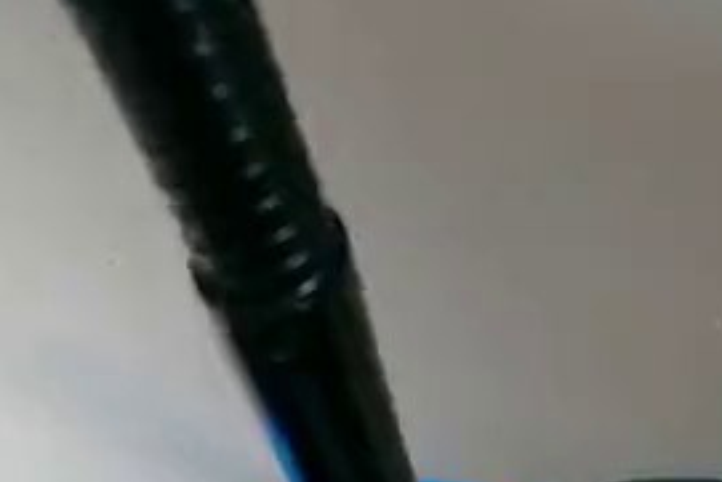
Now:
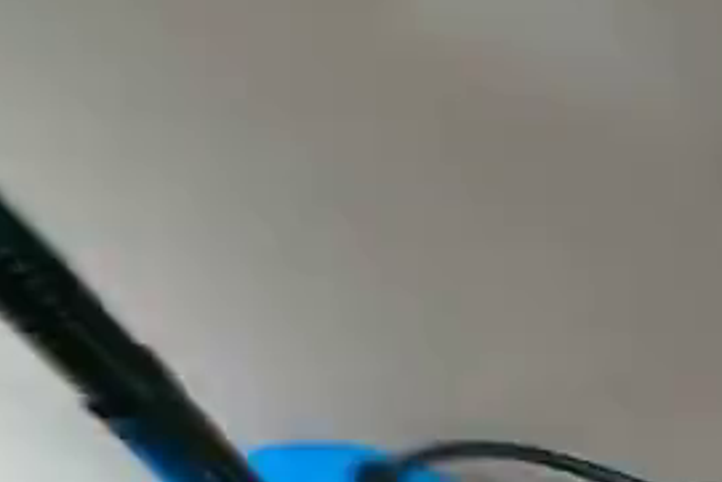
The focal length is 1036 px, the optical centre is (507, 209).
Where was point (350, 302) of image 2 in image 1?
[467, 306]
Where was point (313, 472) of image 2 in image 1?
out of view
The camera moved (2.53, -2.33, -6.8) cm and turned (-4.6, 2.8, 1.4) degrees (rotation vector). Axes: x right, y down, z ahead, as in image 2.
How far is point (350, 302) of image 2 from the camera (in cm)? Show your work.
Same point in image 1: (467, 306)
Lens distortion: small
Corrected for the turn = (467, 306) rotated by (4.6, -2.8, -1.4) degrees = (418, 224)
Disparity in y = 224 - 302 = -78 px
Pixels from centre = 224 - 209 = 15 px
Depth = (focal length * move down - pixels from centre * move ahead) / disparity = (1036 * (-2.33) - 15 * (-6.8)) / (-78) = (-2413.88 - (-102)) / (-78) = -2311.88 / (-78) = 29.6 cm
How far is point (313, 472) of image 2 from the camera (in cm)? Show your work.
Same point in image 1: out of view, so can't triangulate
Estimated depth ~ 25.2 cm
